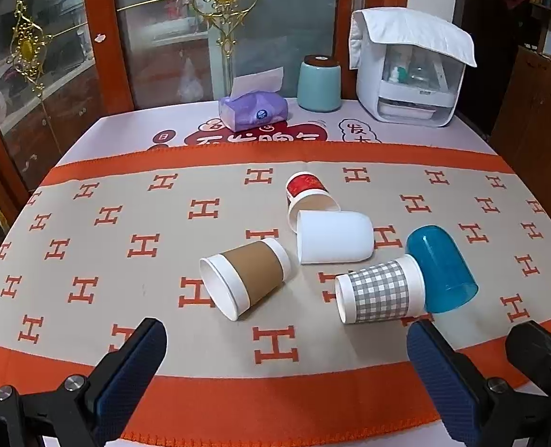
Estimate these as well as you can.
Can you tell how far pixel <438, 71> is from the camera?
56.2 cm

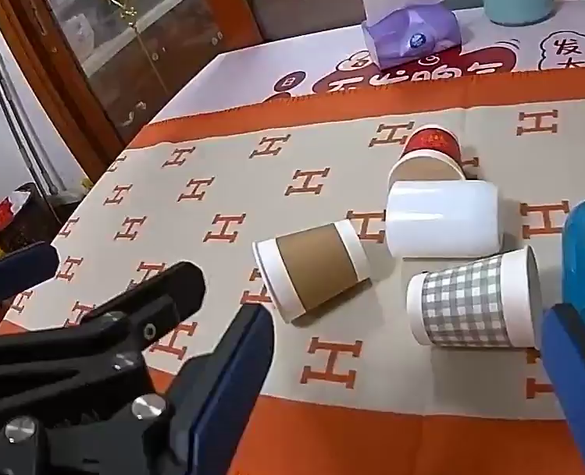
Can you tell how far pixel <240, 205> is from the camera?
56.5 cm

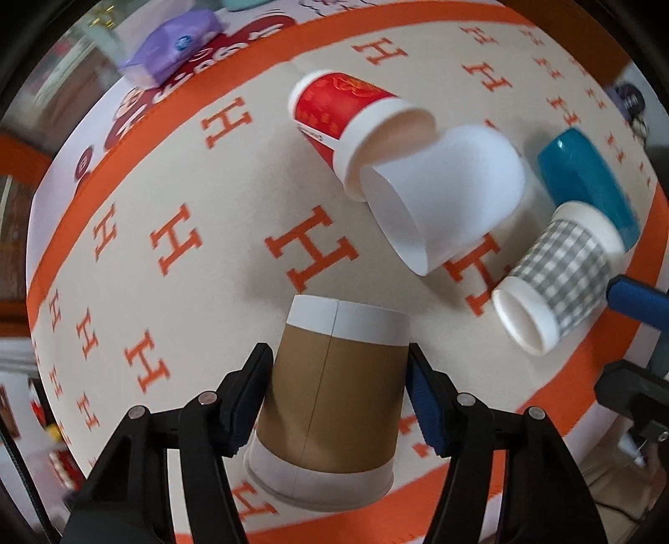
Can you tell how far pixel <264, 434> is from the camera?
8.7 cm

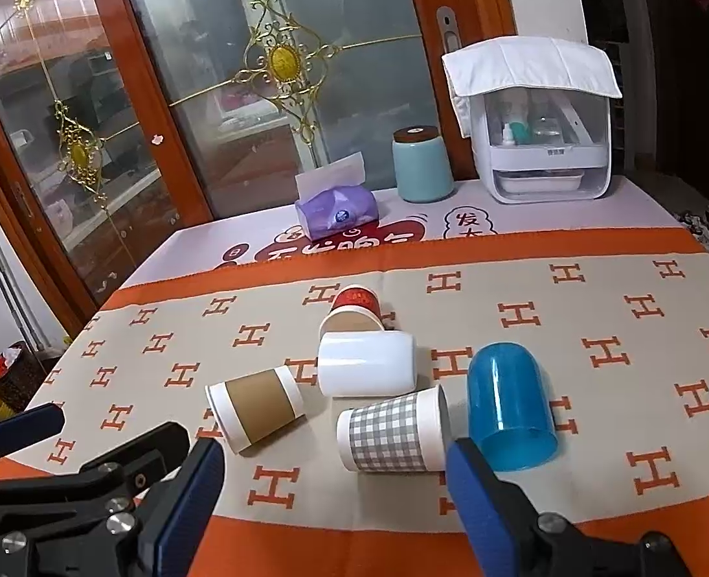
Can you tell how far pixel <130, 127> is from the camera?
89.8 cm

